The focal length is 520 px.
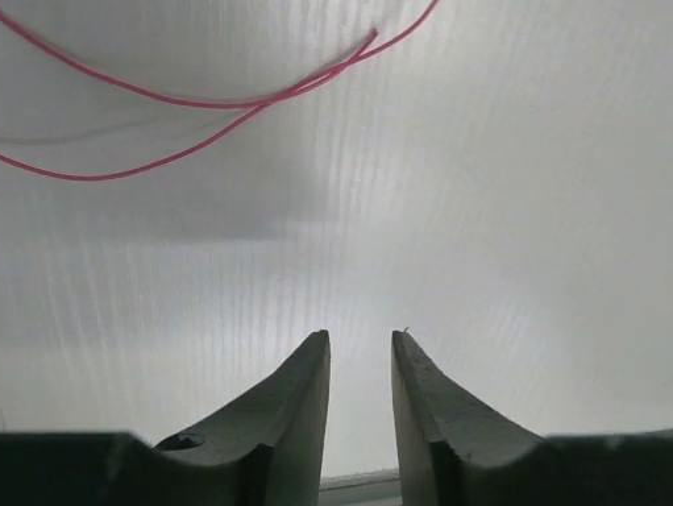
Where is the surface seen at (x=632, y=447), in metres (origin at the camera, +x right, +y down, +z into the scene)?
(0.018, 0.012, 0.030)

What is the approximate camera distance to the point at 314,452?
0.367 feet

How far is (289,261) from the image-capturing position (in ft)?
0.62

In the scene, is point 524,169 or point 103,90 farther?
point 524,169

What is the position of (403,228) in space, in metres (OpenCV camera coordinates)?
(0.025, -0.009, 0.194)

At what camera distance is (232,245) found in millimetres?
180

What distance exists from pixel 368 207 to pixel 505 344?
0.11 metres

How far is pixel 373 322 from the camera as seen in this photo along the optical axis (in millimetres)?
212

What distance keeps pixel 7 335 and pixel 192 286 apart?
0.203ft

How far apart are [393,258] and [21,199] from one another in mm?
123

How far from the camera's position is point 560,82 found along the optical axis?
180 mm

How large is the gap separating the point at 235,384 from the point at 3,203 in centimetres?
10.3

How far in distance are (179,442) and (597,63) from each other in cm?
18.3

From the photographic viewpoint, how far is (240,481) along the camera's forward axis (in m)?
0.05

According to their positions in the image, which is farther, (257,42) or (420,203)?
(420,203)

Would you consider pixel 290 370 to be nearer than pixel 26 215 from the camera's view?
Yes

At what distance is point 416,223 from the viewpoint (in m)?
0.19

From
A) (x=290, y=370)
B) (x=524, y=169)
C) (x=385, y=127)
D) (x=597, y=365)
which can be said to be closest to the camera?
(x=290, y=370)

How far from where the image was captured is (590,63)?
0.18 meters

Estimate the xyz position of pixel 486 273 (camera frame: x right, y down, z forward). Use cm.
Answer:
(6.3, 0.9, 21.5)

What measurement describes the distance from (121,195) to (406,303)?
11.3 cm

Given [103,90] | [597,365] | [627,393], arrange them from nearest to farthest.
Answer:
[103,90] → [597,365] → [627,393]

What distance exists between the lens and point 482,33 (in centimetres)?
16.5
